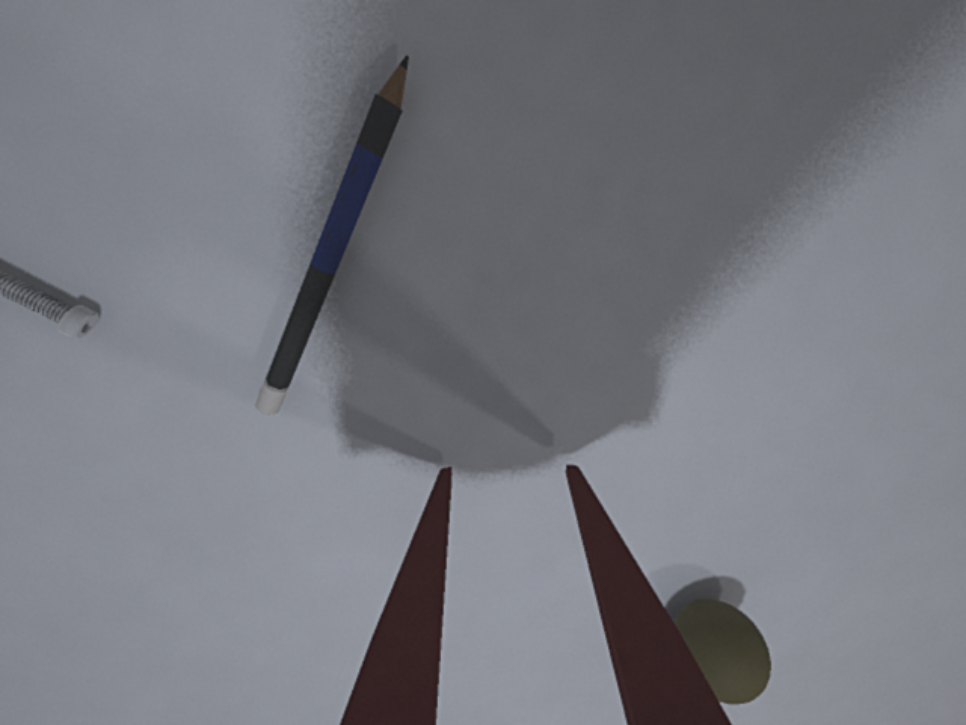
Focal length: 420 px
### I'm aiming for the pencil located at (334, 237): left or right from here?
left

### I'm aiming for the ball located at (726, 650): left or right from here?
right

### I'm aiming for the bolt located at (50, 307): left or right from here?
left

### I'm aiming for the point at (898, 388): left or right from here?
right

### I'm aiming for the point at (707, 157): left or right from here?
right

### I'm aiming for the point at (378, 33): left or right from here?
left

